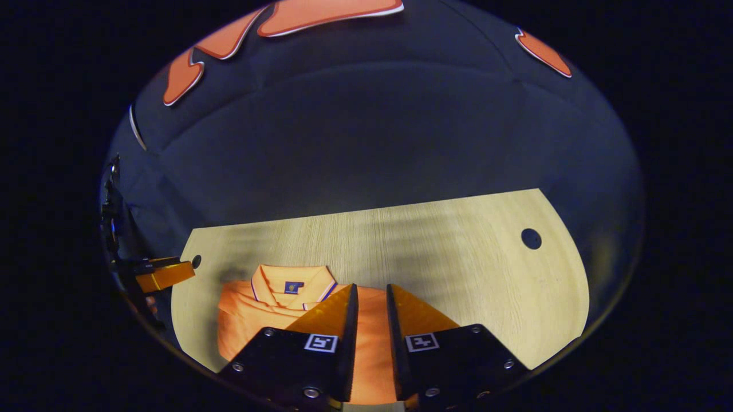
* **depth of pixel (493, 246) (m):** 0.262
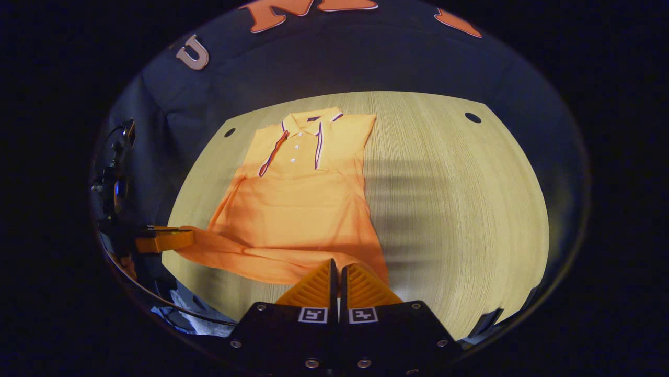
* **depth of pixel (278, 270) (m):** 0.186
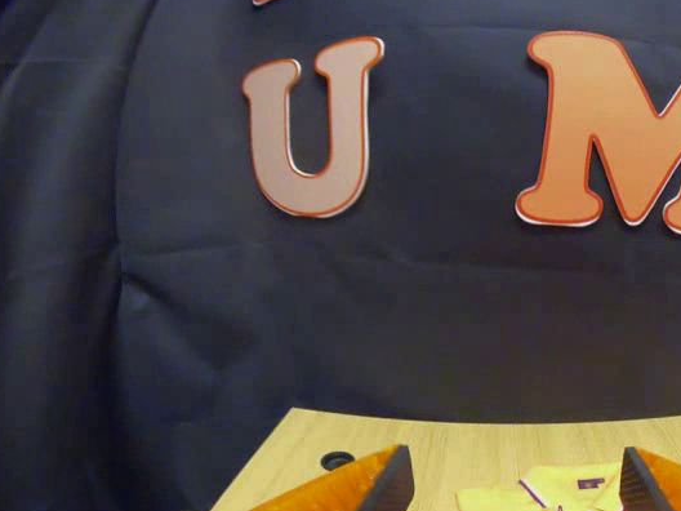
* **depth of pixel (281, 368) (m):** 0.722
